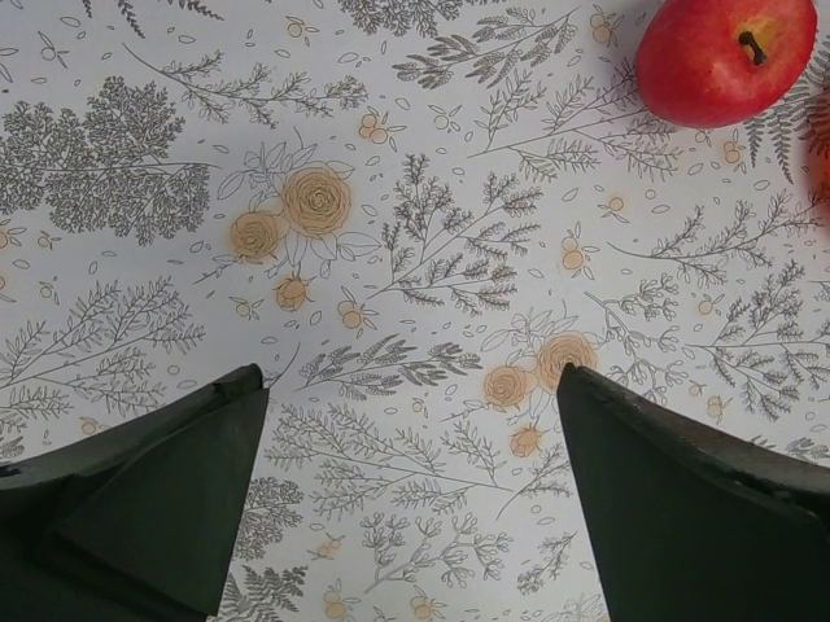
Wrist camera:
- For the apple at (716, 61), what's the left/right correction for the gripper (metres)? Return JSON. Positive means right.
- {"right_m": 0.140}
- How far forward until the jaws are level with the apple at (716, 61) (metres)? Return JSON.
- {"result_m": 0.160}
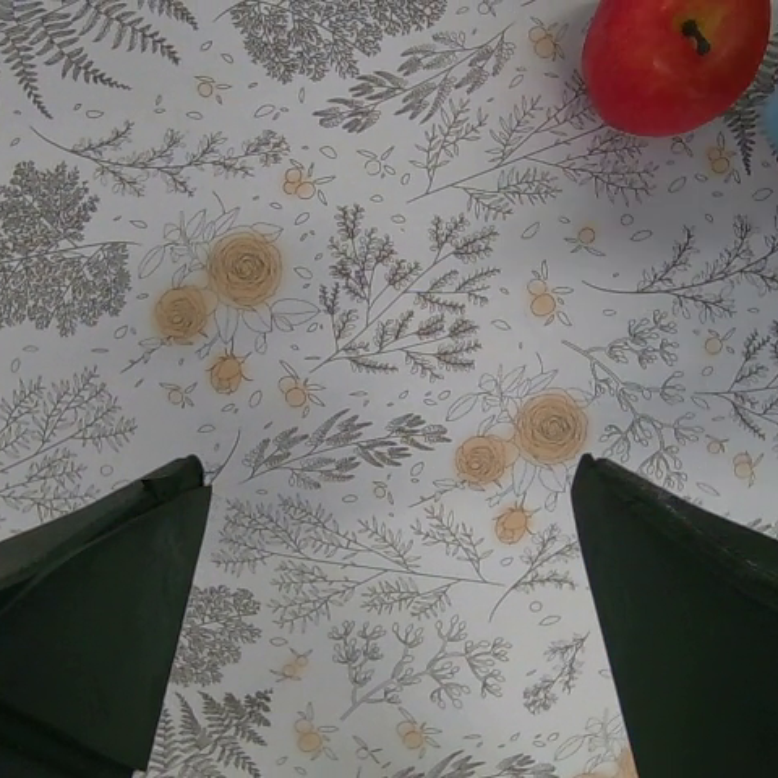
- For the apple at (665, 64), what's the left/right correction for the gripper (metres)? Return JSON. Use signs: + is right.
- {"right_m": 0.112}
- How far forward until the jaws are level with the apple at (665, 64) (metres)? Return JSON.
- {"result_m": 0.191}
